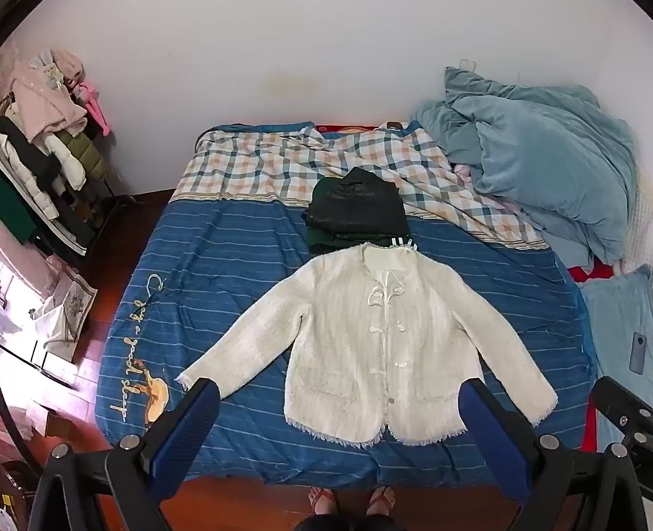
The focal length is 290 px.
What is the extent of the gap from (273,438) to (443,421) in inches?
14.75

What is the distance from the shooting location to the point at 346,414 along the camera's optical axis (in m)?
0.554

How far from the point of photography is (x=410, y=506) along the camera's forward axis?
0.757 metres

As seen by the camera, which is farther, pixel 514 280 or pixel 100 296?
pixel 100 296

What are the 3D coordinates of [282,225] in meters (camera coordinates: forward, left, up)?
(0.907, 0.138, 0.127)

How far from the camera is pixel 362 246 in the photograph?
81.8 centimetres

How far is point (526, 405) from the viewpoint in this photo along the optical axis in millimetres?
531

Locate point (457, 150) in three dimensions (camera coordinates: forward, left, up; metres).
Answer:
(0.947, -0.477, 0.438)

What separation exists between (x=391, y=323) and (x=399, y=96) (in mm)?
1023

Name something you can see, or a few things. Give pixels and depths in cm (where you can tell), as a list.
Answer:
- cream tweed jacket (364, 348): 65.4 cm
- checked sheet (287, 163): 107.6 cm
- crumpled blue duvet (538, 163): 69.8 cm
- clothes rack (38, 163)
- blue striped bedspread (222, 276): 79.5 cm

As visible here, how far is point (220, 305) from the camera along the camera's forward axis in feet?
2.419

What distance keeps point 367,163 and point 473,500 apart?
4.506 feet

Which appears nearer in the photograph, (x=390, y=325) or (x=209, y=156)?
(x=390, y=325)

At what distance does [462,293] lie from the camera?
2.365 ft

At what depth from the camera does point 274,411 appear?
566 mm

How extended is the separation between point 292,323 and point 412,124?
3.107 feet

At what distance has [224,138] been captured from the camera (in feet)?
3.904
